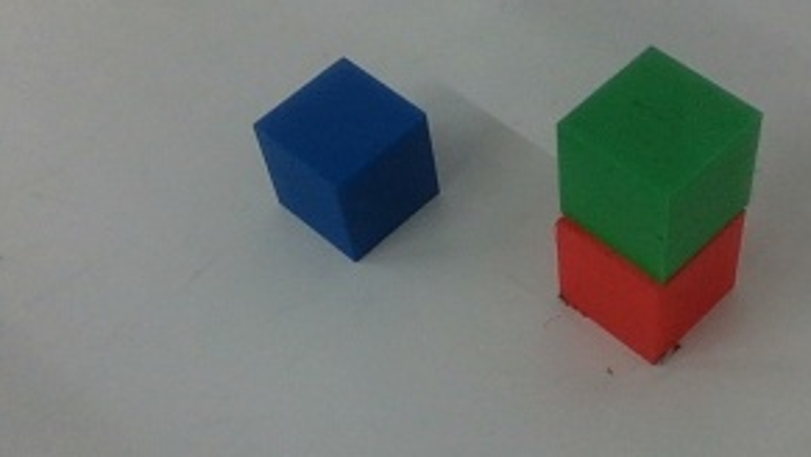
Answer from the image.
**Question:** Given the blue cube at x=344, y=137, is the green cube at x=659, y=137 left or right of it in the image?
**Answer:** right

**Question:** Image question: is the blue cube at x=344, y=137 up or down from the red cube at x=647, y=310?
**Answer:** up

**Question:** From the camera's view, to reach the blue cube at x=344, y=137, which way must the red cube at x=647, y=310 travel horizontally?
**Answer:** left

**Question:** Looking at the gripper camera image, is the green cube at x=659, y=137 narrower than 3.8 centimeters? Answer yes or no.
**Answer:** no

